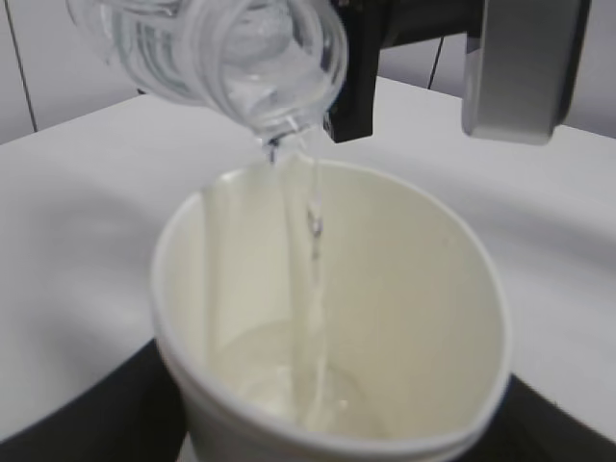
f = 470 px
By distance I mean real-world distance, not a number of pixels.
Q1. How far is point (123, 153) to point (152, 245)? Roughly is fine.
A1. ~130 mm

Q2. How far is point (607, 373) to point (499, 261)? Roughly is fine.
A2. ~94 mm

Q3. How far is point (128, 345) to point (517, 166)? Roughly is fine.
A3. ~381 mm

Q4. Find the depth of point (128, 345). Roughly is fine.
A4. ~234 mm

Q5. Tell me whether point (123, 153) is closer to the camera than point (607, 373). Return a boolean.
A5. False

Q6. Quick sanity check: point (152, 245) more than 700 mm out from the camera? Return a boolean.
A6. False

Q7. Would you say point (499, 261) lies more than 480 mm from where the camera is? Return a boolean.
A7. False

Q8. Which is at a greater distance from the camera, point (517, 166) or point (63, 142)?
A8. Point (517, 166)

